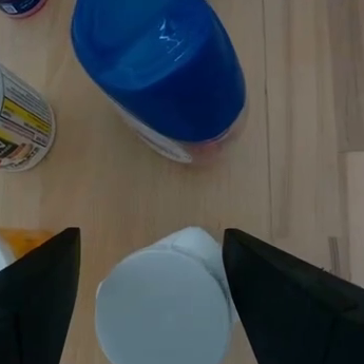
**Question:** the depth at the blue-capped bottle at pixel x=162, y=67? Roughly is fine.
**Answer:** 9 centimetres

**Question:** I'd like the distance from the camera to the white-capped bottle at pixel x=162, y=309. Roughly is fine.
**Answer:** 10 centimetres

**Question:** Order the spot at pixel x=207, y=194 and the yellow label at pixel x=26, y=117 by distance to the camera: which is closest?
**Answer:** the yellow label at pixel x=26, y=117

**Question:** For the spot at pixel x=128, y=21 and the spot at pixel x=110, y=235, whose distance to the camera is larger?
**Answer:** the spot at pixel x=110, y=235

